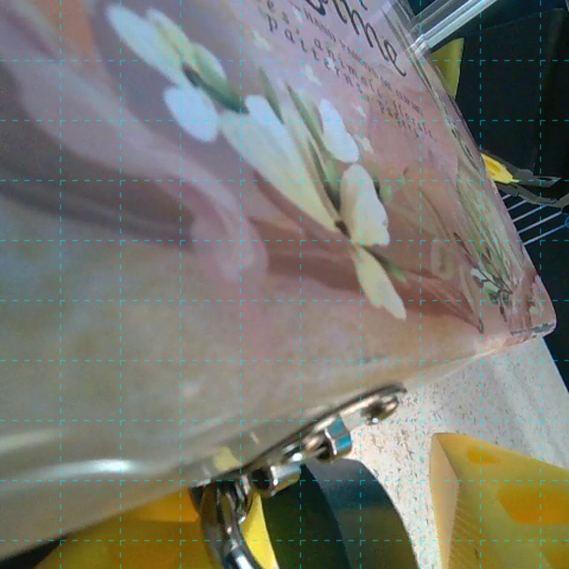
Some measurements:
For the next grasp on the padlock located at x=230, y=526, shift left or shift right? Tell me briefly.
Measured against the claw, the padlock located at x=230, y=526 lies left.

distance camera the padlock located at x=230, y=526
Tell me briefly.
The distance from the camera to the padlock located at x=230, y=526 is 5.8 centimeters.

